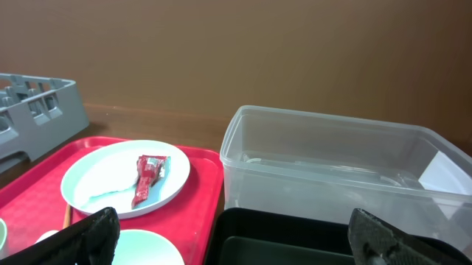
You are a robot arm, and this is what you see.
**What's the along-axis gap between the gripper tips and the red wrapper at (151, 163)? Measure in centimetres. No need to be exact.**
27 cm ahead.

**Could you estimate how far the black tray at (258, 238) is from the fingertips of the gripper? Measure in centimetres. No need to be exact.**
I estimate 23 cm.

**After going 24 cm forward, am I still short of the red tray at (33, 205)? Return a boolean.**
False

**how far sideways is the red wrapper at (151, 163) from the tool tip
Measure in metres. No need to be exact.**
Roughly 0.14 m to the left.

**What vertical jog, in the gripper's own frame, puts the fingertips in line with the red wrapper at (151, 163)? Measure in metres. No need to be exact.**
Go 0.14 m down.

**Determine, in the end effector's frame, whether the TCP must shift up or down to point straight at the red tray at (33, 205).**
It's down.

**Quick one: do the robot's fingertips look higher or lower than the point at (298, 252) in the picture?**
In the picture, the robot's fingertips appear higher than the point at (298, 252).

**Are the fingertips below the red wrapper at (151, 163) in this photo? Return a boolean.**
True.

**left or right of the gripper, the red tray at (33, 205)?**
The answer is left.

